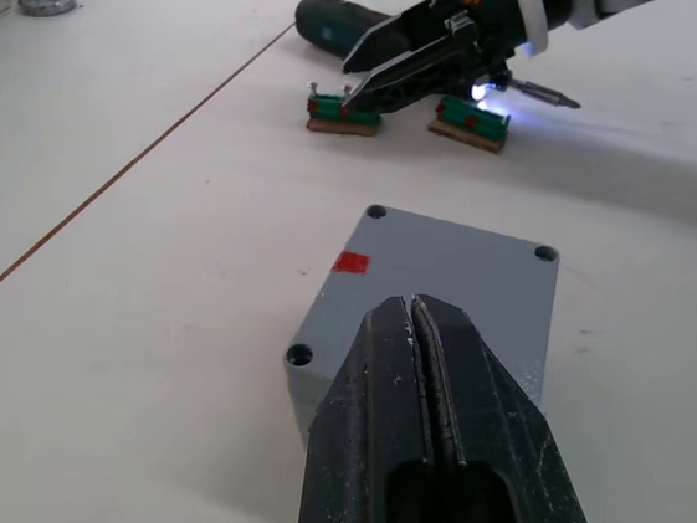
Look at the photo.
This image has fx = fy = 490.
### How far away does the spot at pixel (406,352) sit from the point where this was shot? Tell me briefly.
72 mm from the camera.

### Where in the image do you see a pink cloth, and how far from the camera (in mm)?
I don't see a pink cloth.

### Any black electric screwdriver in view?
yes

